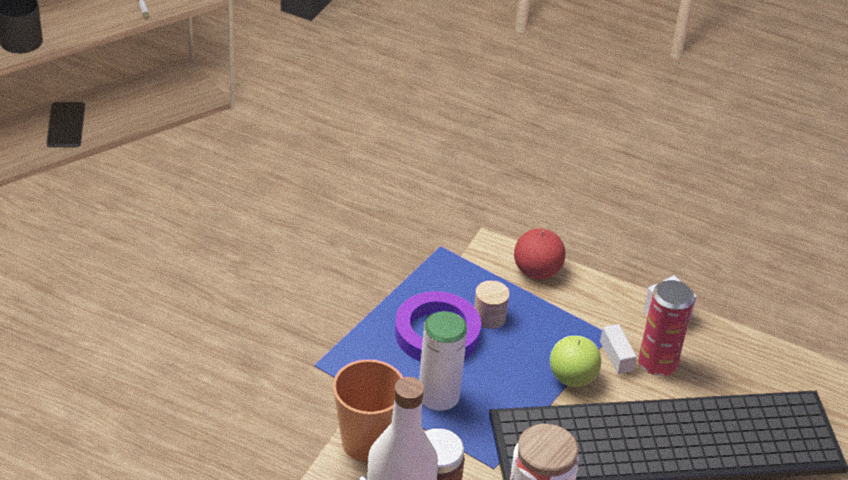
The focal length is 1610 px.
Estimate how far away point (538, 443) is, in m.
1.832
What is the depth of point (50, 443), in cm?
288.0
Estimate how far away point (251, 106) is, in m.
3.628
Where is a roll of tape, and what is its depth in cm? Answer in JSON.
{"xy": [430, 306], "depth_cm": 216.4}
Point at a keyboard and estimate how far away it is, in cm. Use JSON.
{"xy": [686, 437], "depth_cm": 201.9}
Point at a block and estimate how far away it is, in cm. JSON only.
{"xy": [618, 349], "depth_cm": 210.6}
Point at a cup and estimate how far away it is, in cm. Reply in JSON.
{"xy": [366, 395], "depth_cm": 199.6}
